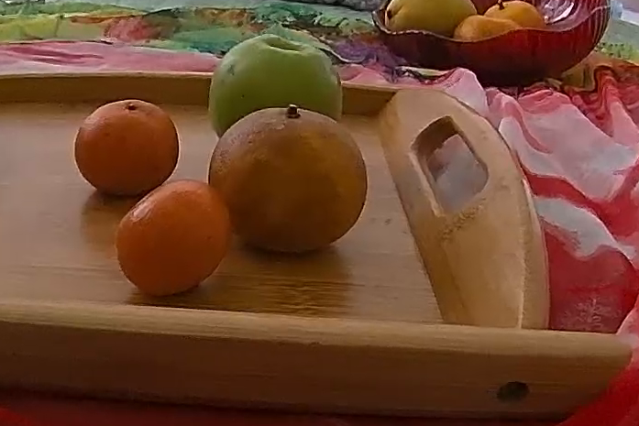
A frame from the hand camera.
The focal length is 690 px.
Q: If the small orange near (x=175, y=231) were pushed directly toward the centre of the photo, which way would it move in the image, left or right?
A: Right.
Q: To grab the red bowl near (x=490, y=57), should the gripper move toward the left or right side of the image?
A: Right.
